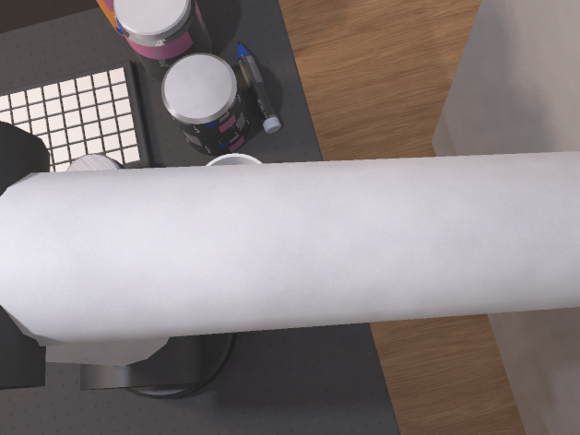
straight-line distance the can located at (207,103) to the marker located at (257,90) - 4.4 in.
farther one between the jar located at (159,18) and the spot at pixel (285,41) - The spot at pixel (285,41).
measured depth of the can located at (207,103) - 27.1 in.
